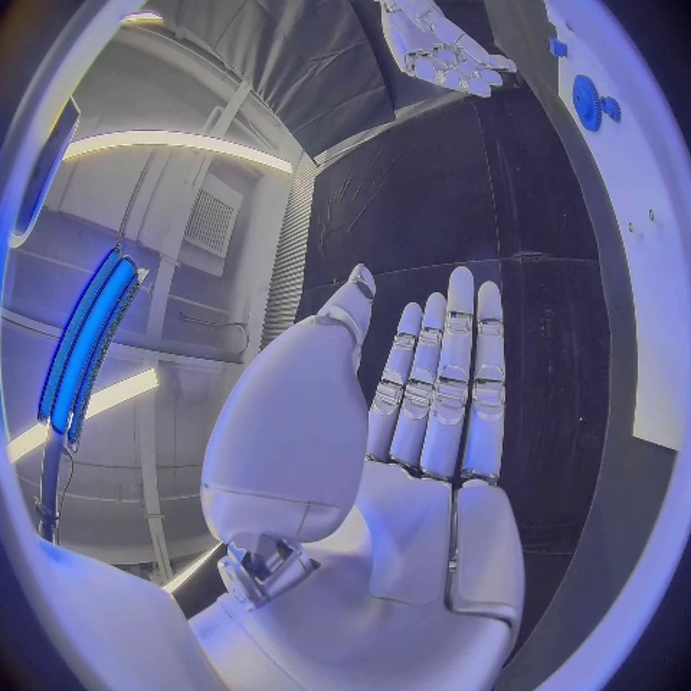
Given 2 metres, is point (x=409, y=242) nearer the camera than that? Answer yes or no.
yes
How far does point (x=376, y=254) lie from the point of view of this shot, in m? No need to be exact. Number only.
0.82
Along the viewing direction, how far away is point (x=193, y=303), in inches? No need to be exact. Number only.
62
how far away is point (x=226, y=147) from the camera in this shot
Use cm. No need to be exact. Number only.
95
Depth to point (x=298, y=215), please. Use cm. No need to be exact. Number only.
132
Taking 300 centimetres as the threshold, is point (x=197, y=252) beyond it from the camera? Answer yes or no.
no
